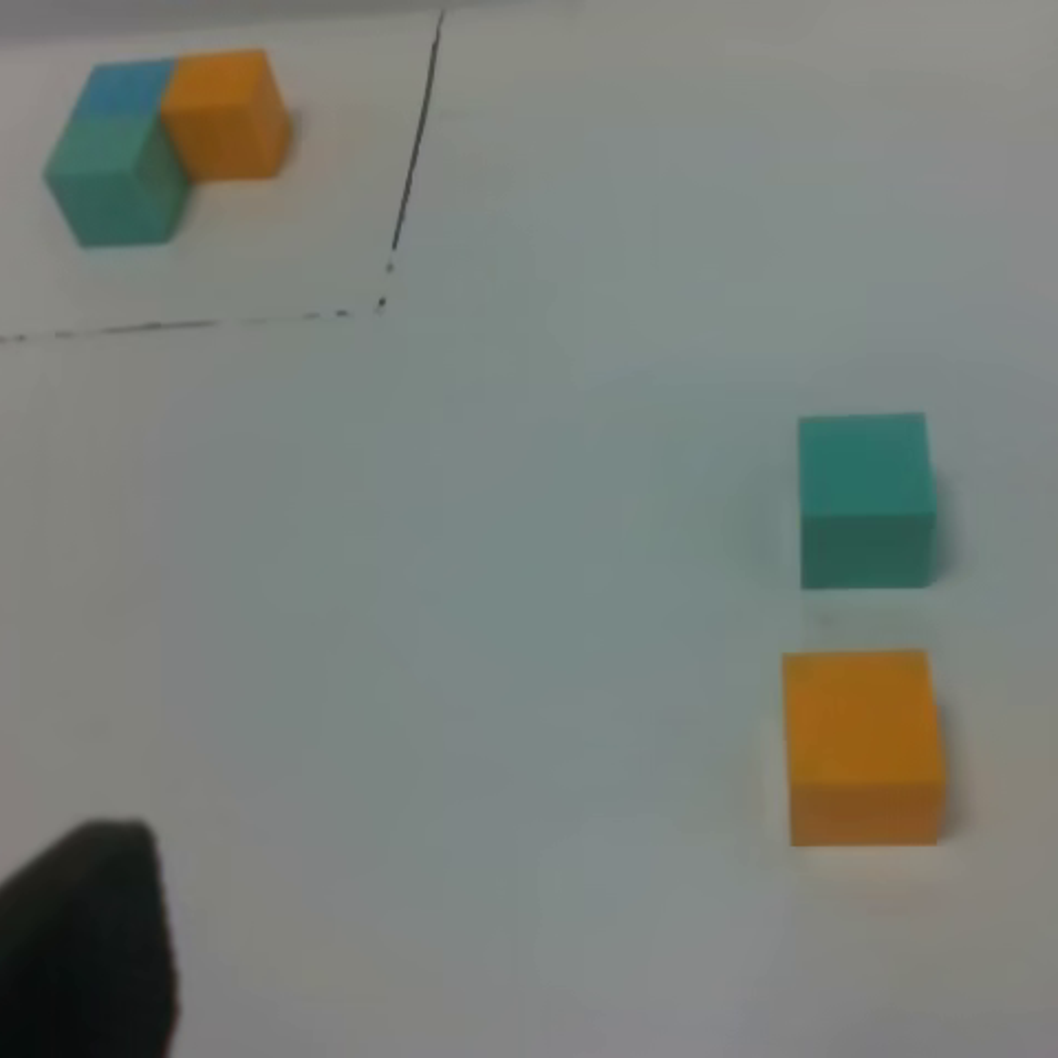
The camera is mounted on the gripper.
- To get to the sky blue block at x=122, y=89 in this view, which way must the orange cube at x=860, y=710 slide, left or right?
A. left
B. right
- A
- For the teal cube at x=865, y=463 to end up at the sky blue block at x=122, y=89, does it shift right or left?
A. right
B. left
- B
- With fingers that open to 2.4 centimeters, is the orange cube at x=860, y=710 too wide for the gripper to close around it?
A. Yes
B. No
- A
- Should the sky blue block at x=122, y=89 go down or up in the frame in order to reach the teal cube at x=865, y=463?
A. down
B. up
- A
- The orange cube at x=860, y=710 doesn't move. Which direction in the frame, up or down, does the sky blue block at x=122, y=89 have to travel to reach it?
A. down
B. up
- A
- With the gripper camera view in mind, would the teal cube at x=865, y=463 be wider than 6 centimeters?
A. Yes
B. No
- B
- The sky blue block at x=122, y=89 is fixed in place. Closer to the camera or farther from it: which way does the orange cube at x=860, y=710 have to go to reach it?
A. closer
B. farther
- B
